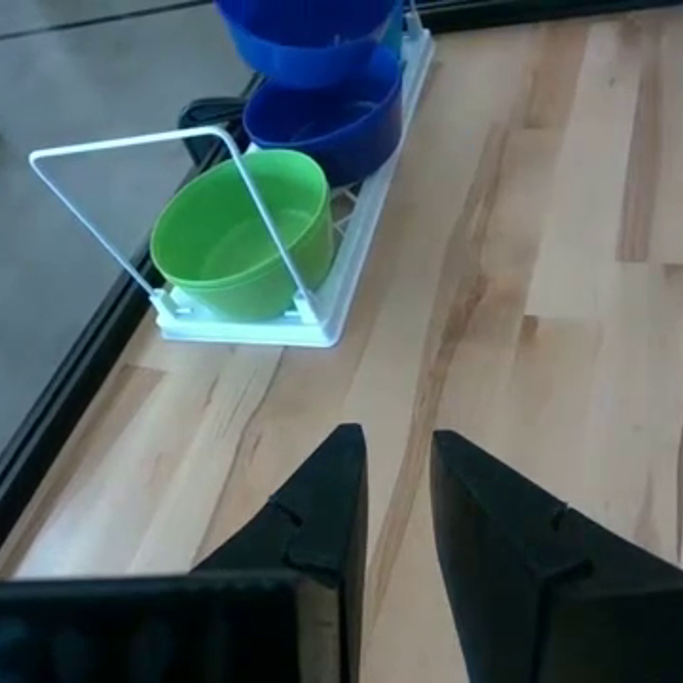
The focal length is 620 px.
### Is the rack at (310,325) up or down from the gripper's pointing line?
Move down.

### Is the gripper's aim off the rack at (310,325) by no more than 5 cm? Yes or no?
no

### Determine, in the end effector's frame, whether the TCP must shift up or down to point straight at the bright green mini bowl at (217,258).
Move down.

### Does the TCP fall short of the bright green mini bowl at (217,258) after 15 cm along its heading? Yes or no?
yes

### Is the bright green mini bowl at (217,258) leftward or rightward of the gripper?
Left, judging by the image.

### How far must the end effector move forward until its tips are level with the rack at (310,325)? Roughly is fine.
Approximately 26 cm.

